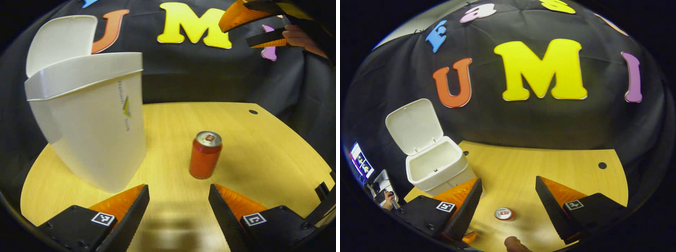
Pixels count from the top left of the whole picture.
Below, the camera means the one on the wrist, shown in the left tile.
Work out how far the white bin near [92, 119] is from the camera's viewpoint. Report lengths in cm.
14.1

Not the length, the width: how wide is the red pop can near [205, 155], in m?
0.055

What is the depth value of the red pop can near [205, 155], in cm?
23.9

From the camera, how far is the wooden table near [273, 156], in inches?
14.0

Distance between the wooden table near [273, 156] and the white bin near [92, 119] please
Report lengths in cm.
48.4

